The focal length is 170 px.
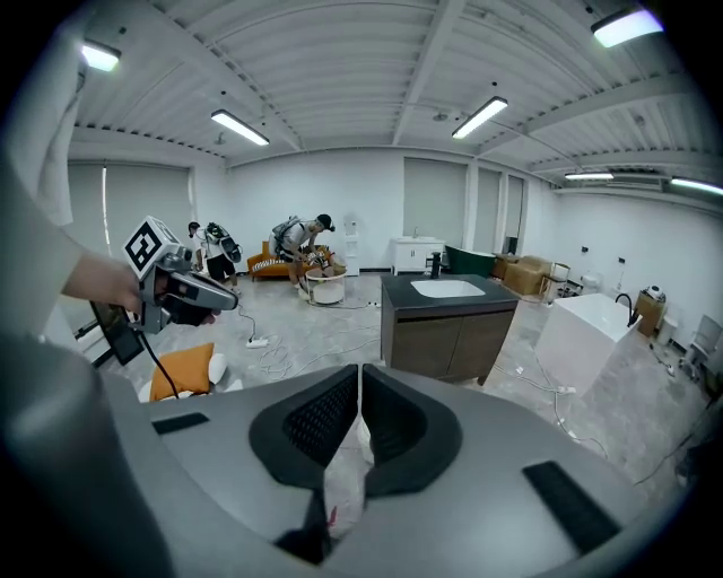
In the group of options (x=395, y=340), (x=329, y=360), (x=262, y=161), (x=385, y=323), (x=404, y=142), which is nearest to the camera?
(x=395, y=340)

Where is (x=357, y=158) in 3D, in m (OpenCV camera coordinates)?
(-0.091, -2.614, 3.032)

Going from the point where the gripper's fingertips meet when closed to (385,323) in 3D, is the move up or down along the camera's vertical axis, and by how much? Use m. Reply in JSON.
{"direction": "down", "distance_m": 0.184}

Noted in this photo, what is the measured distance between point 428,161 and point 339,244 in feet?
8.758

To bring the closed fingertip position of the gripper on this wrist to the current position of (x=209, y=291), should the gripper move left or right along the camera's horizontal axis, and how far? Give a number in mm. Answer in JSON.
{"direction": "left", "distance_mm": 205}

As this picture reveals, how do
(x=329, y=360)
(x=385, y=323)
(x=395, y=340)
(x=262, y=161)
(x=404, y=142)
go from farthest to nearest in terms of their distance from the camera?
(x=262, y=161)
(x=404, y=142)
(x=329, y=360)
(x=385, y=323)
(x=395, y=340)

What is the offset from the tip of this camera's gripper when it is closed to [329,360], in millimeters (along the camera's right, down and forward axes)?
(-275, 595, 1289)

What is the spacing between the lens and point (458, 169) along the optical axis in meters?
3.095

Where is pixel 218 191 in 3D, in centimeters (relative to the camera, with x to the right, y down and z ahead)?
(-327.6, -216.6, 292.6)

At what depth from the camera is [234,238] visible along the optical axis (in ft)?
11.826

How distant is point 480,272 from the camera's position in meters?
3.180

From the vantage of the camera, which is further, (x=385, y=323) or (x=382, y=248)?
(x=382, y=248)

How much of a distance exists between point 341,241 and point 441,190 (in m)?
2.462

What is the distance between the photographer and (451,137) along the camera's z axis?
247.6cm

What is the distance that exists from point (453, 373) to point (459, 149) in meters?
4.093

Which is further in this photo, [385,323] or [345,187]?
[345,187]

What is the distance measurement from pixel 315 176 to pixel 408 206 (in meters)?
2.056

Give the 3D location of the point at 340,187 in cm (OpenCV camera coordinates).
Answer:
(-44.0, -202.3, 323.1)

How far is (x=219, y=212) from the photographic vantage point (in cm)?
309.3

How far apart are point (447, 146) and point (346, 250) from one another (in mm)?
3075

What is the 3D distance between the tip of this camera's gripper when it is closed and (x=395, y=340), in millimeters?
781

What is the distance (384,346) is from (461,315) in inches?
21.58

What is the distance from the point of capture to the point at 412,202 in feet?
11.028

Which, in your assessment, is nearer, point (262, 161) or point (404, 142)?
point (404, 142)

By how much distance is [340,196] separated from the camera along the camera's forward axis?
3.289 meters

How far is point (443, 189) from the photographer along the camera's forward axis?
325.3cm

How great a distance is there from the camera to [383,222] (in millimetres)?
3425
